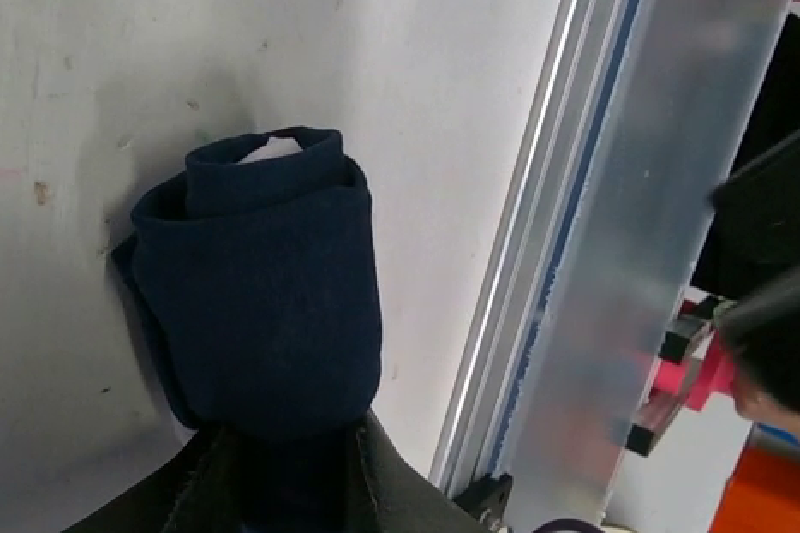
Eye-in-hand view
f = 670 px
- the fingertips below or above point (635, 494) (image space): above
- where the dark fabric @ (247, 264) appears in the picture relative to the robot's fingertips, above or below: above
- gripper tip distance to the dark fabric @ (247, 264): 0.05 m
